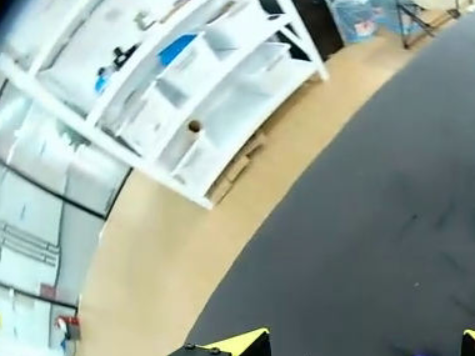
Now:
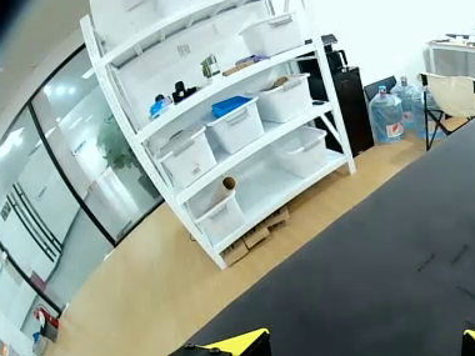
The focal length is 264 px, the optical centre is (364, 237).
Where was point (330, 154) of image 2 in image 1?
[298, 64]
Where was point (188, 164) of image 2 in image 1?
[147, 124]
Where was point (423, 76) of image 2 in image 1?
out of view
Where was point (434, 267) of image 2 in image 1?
[418, 233]
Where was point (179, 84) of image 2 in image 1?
[117, 50]
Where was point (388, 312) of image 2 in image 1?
[371, 292]
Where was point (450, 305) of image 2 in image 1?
[437, 280]
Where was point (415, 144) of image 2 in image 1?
[390, 39]
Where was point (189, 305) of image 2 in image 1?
[188, 256]
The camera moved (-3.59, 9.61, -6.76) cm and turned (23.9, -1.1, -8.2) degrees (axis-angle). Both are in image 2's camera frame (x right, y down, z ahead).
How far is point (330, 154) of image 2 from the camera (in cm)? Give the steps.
Match in image 1: (298, 64)
Lens distortion: too large to triangulate
Estimated depth ≈ 181.6 cm
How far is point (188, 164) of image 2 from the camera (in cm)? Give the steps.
Match in image 1: (147, 124)
Lens distortion: too large to triangulate
Estimated depth ≈ 106.4 cm
